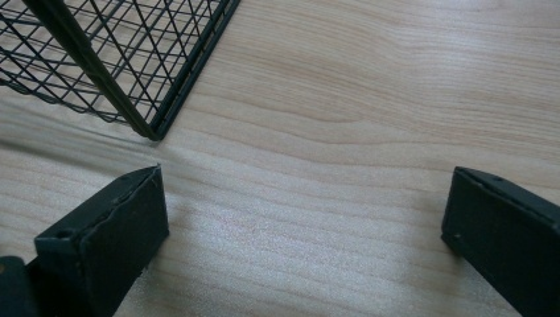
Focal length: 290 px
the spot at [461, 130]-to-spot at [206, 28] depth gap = 2.1 cm
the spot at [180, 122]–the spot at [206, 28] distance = 5.0 cm
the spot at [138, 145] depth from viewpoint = 11.1 cm
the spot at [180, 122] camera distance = 11.5 cm
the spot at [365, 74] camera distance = 12.6 cm
